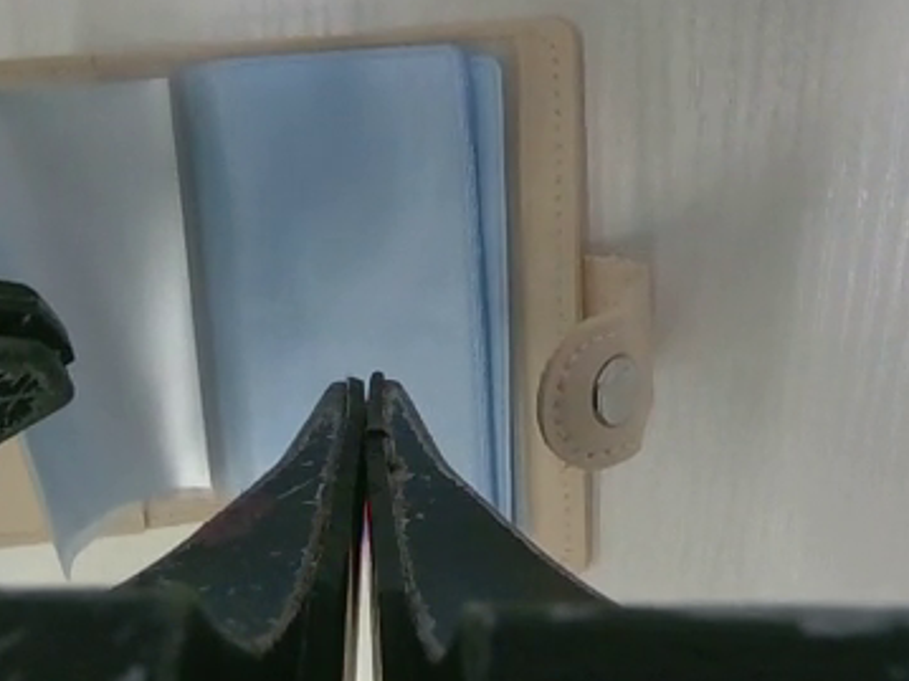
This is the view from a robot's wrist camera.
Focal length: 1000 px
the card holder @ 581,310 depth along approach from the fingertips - 27mm
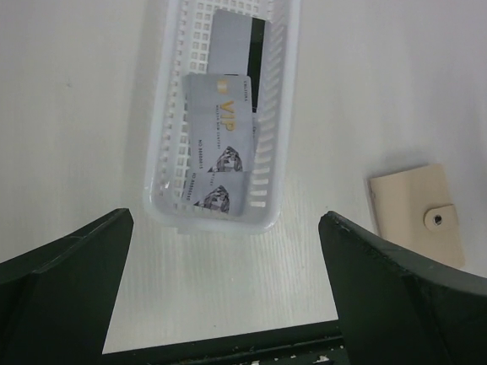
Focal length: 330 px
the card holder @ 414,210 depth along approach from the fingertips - 97mm
